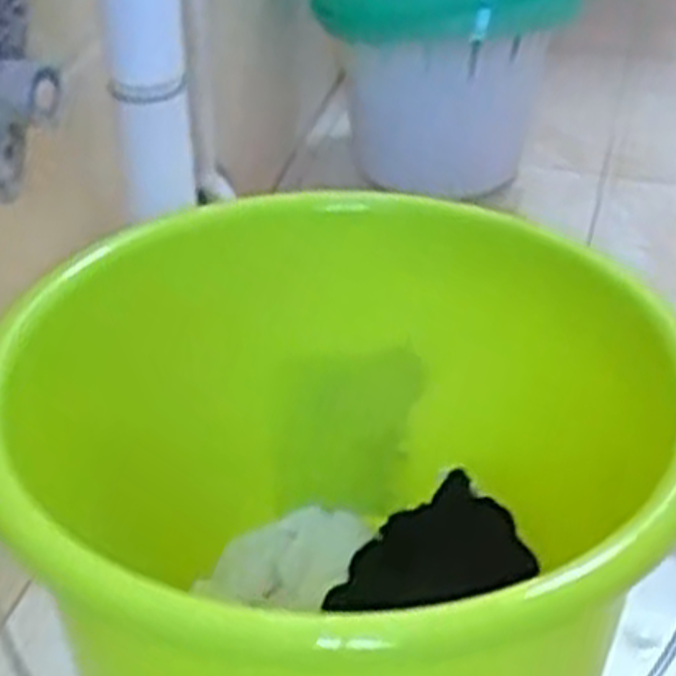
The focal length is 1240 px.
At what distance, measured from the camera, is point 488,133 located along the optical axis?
1.279m

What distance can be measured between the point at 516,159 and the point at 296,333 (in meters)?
0.680

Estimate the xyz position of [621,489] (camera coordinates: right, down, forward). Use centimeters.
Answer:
(15.1, 8.1, 65.7)

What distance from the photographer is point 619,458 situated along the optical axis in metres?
0.647

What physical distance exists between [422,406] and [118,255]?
0.185 metres

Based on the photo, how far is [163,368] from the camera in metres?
0.703

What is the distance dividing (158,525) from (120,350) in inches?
4.80

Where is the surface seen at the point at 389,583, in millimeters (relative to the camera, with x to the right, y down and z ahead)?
(30, 141, 711)

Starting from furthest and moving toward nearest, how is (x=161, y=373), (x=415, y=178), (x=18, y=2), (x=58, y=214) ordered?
(x=415, y=178), (x=58, y=214), (x=161, y=373), (x=18, y=2)

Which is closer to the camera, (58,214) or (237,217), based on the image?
(237,217)

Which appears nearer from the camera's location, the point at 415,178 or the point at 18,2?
the point at 18,2

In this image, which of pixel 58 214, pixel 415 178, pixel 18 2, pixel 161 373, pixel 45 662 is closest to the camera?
pixel 45 662

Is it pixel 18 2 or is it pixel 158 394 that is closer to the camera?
pixel 18 2

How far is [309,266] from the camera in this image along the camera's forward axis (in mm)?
654

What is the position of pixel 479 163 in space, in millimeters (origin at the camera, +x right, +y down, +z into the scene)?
(148, -181, 1302)

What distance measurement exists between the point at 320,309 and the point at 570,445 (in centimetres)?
15.3

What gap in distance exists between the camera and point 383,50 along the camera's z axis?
1.146 meters

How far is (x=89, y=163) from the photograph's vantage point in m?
0.794

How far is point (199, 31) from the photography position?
939 mm

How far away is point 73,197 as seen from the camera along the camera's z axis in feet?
2.620

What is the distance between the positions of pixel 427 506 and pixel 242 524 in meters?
0.122

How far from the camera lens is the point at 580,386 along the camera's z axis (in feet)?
2.068

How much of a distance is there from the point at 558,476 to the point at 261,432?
0.175 m
